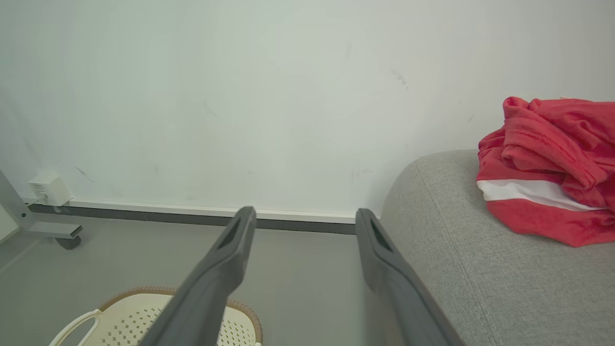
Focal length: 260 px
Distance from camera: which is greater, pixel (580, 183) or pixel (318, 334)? pixel (318, 334)
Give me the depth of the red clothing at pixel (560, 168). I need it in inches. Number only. 8.9
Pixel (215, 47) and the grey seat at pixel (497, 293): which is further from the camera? pixel (215, 47)
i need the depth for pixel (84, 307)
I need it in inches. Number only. 21.7
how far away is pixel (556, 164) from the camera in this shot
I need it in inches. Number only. 9.0
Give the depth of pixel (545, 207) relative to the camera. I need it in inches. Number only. 9.1
